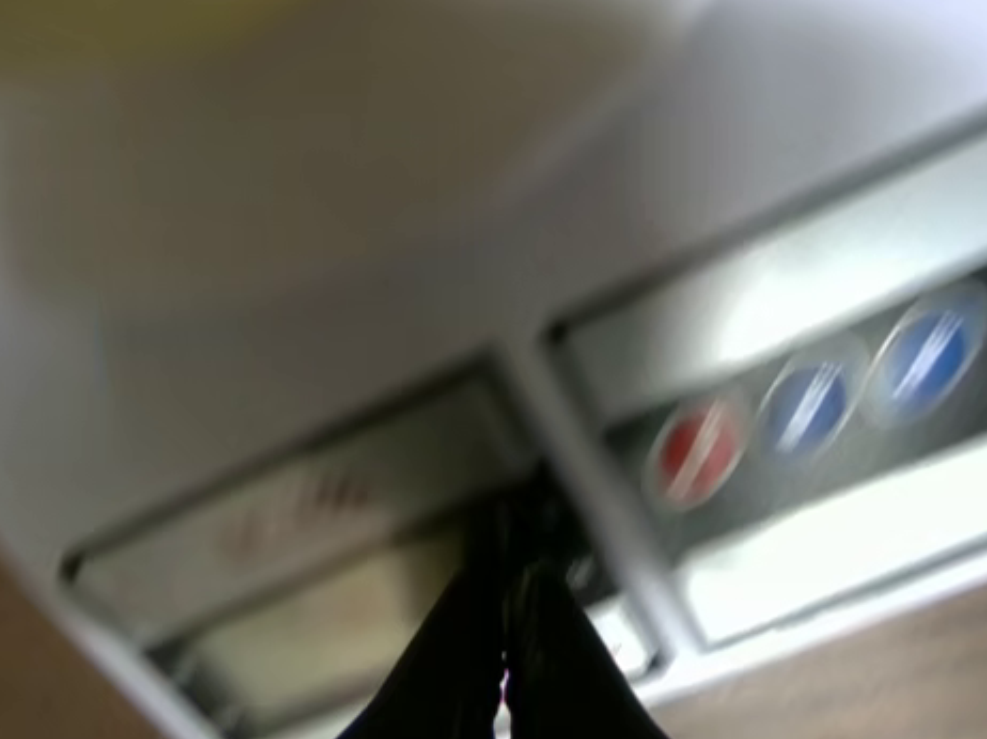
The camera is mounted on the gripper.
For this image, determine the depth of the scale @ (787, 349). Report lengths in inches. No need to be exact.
Roughly 3 inches from the viewpoint.
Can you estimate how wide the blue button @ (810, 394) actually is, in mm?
That'd be about 10 millimeters.
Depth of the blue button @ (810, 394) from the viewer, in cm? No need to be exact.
Estimated at 8 centimeters.
